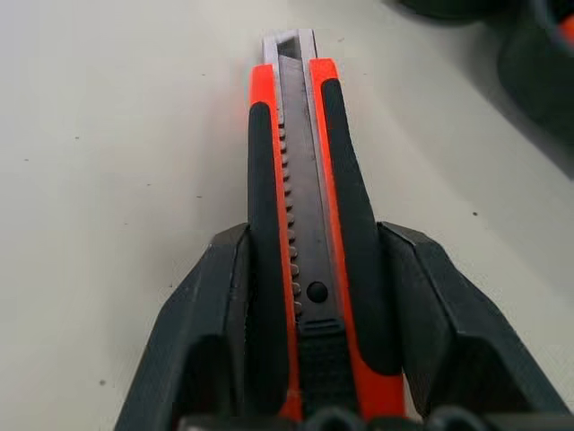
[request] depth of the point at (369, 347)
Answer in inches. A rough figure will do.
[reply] ~3 inches.
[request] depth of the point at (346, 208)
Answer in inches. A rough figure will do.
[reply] ~4 inches.
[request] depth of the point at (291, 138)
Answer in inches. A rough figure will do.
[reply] ~4 inches.
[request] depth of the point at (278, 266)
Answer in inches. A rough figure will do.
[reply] ~3 inches.
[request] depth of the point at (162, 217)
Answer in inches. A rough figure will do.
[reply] ~4 inches.
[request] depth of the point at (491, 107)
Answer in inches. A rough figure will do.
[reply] ~5 inches.
